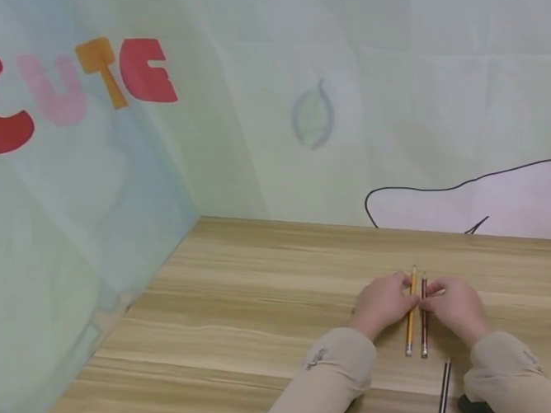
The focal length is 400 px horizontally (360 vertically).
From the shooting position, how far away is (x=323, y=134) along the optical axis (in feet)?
1.989

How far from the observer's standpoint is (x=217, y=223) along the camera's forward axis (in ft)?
2.505

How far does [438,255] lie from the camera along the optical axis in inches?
24.03

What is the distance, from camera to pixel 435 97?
19.60 inches

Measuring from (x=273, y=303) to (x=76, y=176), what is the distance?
304 millimetres

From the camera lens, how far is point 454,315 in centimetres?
44.3

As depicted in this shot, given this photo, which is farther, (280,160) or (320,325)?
(280,160)

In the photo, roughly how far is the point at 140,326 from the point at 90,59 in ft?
1.289

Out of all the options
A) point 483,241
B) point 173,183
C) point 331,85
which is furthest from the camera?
point 173,183

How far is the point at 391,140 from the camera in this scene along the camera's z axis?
22.34 inches

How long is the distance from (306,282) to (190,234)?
0.805ft

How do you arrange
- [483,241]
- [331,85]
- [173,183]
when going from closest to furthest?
1. [331,85]
2. [483,241]
3. [173,183]

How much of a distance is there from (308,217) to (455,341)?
1.126 ft

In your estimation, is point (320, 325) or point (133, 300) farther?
point (133, 300)

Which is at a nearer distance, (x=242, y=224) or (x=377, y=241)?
(x=377, y=241)

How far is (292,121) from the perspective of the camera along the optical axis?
1.994ft

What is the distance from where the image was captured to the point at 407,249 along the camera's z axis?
0.634 m

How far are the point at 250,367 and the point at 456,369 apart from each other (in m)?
0.261

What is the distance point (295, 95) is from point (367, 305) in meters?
0.332

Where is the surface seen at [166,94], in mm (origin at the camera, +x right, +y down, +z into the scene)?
(-152, -180, 643)

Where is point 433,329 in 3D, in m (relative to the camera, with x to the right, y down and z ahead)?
(0.208, 0.185, 0.509)

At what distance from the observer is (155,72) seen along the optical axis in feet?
2.043

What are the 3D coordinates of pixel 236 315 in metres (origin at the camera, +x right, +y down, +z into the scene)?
(-0.053, 0.172, 0.606)
